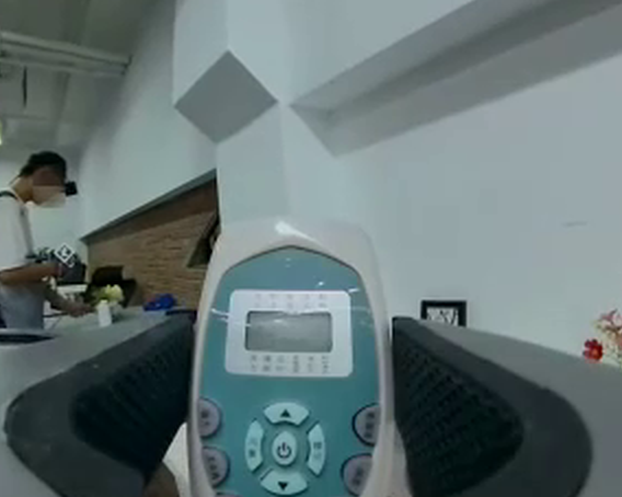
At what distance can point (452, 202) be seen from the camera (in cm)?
74.5

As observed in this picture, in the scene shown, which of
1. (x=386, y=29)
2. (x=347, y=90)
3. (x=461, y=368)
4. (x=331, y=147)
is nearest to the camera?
(x=461, y=368)

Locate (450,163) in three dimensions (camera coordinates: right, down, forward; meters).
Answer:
(0.332, -0.190, 0.734)

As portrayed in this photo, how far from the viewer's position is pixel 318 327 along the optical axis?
9.4 cm

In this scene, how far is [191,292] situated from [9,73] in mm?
2713

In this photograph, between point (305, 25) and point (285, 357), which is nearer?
point (285, 357)

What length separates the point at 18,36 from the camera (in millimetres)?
1651

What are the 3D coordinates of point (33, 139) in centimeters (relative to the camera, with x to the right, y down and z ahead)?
(-411.7, -138.6, 378.3)

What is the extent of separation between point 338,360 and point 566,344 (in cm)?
74.0

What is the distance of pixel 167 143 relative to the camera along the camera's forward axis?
166.6cm

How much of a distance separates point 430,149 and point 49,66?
3.096m

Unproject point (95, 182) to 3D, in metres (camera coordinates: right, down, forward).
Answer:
(-2.469, -0.644, 3.305)

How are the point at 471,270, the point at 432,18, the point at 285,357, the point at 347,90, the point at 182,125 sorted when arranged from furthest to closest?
the point at 182,125, the point at 347,90, the point at 471,270, the point at 432,18, the point at 285,357

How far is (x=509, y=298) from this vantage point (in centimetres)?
68.1

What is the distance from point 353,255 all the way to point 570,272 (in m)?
0.696

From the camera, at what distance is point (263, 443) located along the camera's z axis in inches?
3.34

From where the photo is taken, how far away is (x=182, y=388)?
3.82 inches

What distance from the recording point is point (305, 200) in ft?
2.935

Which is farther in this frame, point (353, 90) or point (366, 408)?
point (353, 90)

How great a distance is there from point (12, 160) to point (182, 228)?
4421mm

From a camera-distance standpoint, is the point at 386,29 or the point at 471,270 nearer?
the point at 386,29

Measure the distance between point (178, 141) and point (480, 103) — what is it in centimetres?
141.8

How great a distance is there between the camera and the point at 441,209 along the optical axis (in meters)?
0.767
